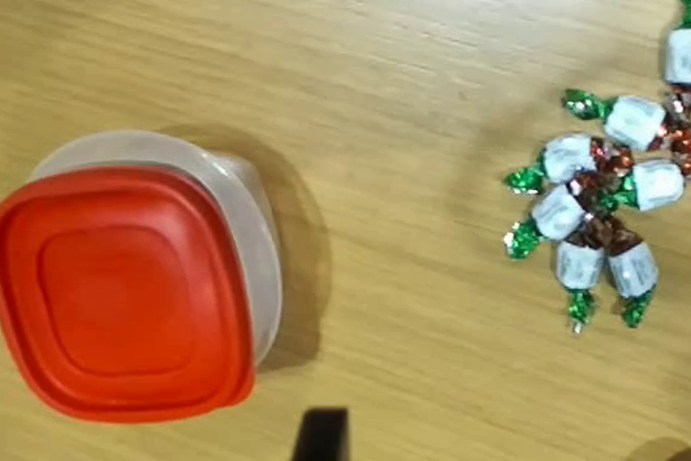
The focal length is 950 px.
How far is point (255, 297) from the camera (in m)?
0.411
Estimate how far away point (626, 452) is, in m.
0.490
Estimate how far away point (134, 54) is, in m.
0.456
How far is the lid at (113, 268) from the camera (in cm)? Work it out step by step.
Actual size ≈ 11.5 cm
Edge pixels: (92, 168), (146, 421)
Apparent size = √((146 - 92)² + (421 - 168)²) = 259 px
Depth = focal length · actual size / apparent size = 950 · 11.5 / 259 = 42.2 cm
